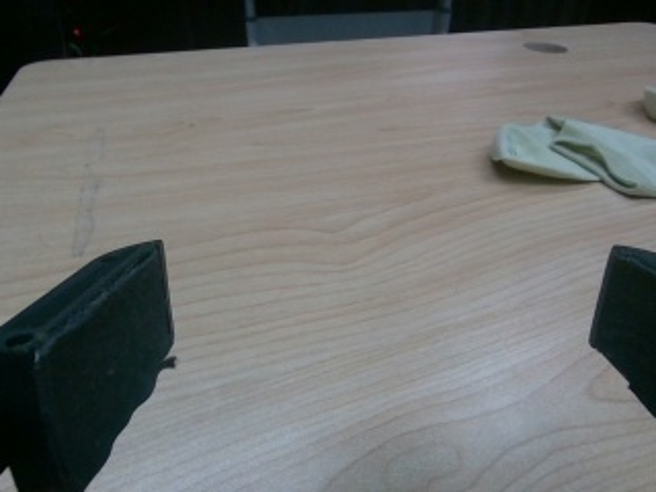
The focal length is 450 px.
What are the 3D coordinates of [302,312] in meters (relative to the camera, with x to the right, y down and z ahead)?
(-0.010, 0.027, 0.181)

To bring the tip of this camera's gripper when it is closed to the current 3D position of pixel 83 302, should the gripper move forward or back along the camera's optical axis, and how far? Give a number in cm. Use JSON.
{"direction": "back", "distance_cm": 4.6}

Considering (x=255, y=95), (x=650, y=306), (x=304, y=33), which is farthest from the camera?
(x=304, y=33)

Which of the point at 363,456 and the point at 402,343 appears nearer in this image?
the point at 363,456

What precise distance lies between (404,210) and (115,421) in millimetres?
191

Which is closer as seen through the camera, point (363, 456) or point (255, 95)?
point (363, 456)

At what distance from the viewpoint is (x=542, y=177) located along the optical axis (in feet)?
0.885

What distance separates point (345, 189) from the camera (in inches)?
10.12

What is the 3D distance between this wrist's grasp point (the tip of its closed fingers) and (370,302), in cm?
7.5

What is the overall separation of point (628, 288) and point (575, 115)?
1.056ft

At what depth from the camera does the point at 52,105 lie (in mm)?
368

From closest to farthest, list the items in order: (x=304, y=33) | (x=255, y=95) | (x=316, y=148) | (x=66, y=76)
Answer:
1. (x=316, y=148)
2. (x=255, y=95)
3. (x=66, y=76)
4. (x=304, y=33)

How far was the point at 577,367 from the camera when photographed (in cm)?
15.9

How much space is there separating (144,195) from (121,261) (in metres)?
0.186

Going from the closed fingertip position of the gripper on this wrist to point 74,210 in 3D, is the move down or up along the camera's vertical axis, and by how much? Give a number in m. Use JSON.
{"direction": "up", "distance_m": 0.026}

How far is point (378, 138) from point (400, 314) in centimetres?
17.1

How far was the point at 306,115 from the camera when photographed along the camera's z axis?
348mm

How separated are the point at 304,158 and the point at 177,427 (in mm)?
190

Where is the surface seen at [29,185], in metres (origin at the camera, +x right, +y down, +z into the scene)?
(-0.174, -0.035, 0.261)

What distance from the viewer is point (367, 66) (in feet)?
1.521

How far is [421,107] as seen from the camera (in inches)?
14.40

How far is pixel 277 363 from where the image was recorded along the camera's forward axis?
0.526 ft

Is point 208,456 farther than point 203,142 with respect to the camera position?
No

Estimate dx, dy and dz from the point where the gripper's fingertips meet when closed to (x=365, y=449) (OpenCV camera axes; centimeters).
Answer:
(-0.2, 5.6, 2.3)

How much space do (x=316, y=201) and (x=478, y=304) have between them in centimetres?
10.5

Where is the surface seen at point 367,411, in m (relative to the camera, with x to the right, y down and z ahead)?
(0.013, 0.054, 0.145)

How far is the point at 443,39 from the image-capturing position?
56.5cm
